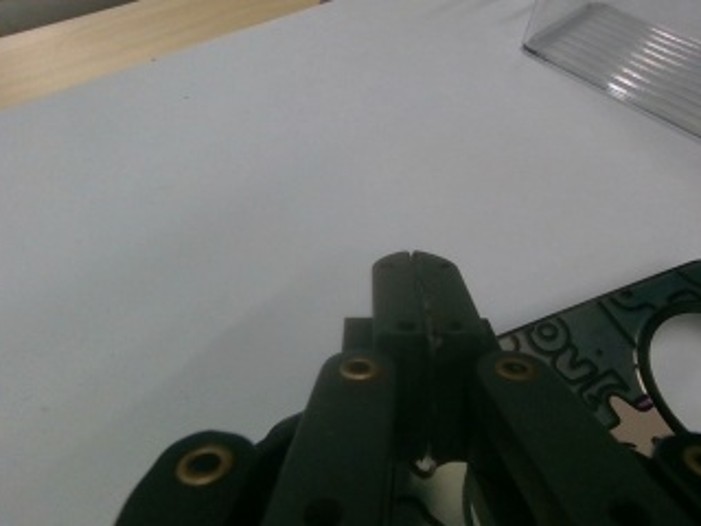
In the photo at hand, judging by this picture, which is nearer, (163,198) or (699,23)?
(163,198)

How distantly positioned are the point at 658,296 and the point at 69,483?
17.7cm

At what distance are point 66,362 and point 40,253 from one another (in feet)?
0.146

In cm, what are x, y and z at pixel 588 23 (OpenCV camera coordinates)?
(14.4, -14.6, 28.3)

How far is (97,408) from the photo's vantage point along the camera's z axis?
0.429 feet

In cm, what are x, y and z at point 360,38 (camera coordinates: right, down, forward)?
(0.5, -12.2, 25.7)

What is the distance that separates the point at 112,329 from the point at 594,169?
0.197 m

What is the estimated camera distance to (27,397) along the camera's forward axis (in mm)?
131

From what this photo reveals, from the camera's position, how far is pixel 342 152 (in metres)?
0.200

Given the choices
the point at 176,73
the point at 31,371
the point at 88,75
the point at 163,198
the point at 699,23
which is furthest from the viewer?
the point at 699,23

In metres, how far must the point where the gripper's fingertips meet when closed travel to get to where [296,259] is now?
0.061

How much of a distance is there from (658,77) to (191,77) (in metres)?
0.244

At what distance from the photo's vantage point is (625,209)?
7.47 inches

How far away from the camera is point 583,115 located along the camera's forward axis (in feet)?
0.747

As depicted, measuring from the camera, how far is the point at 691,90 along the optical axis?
247mm

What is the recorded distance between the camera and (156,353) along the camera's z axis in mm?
141

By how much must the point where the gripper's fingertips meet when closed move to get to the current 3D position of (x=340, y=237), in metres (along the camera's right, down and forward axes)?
(-0.016, -0.017, 0.059)

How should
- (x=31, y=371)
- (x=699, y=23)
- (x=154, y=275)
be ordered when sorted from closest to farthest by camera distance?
(x=31, y=371) → (x=154, y=275) → (x=699, y=23)

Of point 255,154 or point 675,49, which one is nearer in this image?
point 255,154

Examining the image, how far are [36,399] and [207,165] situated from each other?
10.0cm

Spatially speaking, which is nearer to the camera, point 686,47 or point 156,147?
point 156,147

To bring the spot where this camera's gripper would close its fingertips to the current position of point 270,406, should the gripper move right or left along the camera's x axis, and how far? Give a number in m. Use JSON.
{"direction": "left", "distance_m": 0.035}

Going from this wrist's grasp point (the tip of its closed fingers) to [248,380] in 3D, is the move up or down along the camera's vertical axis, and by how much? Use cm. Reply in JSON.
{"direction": "down", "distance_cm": 2.6}

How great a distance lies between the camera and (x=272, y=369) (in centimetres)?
14.0

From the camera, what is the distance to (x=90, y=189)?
17.8 centimetres

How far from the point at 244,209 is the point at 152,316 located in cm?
5.2

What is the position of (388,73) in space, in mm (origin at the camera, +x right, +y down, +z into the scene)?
(19, -95, 239)
